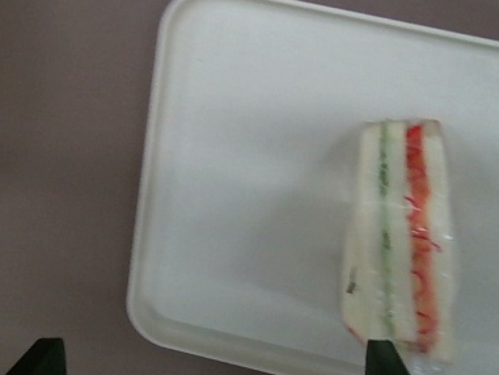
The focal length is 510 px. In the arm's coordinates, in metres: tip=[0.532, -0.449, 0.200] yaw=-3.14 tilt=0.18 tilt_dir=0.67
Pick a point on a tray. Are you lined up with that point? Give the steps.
Tray: at (254, 122)
Where the gripper would land: (277, 181)
Error right in the picture ≈ -0.015 m
Error up in the picture ≈ 0.040 m
Picture right, in the arm's axes = (cos(yaw), sin(yaw)) = (cos(-3.14), sin(-3.14)) = (-1.000, -0.002)
Picture up, in the arm's axes = (-sin(yaw), cos(yaw)) = (0.002, -1.000)
Move = error right × picture right + error up × picture up = -0.015 × (-1.000, -0.002) + 0.040 × (0.002, -1.000) = (0.015, -0.040) m
New position = tip + move = (0.532, -0.449) + (0.015, -0.040) = (0.547, -0.489) m
Length of the move = √(0.015² + (-0.040)²) = 0.043 m
Lined up (within 0.02 m)? 0.043 ≥ 0.02, so no
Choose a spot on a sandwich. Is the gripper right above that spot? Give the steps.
Sandwich: at (400, 241)
Where the gripper would land: (277, 181)
Error right in the picture ≈ 0.075 m
Error up in the picture ≈ -0.015 m
Picture right, in the arm's axes = (cos(yaw), sin(yaw)) = (cos(-3.14), sin(-3.14)) = (-1.000, -0.002)
Picture up, in the arm's axes = (-sin(yaw), cos(yaw)) = (0.002, -1.000)
Move = error right × picture right + error up × picture up = 0.075 × (-1.000, -0.002) + (-0.015) × (0.002, -1.000) = (-0.075, 0.015) m
New position = tip + move = (0.532, -0.449) + (-0.075, 0.015) = (0.457, -0.434) m
Length of the move = √((-0.075)² + 0.015²) = 0.076 m
Lined up (within 0.02 m)? 0.076 ≥ 0.02, so no
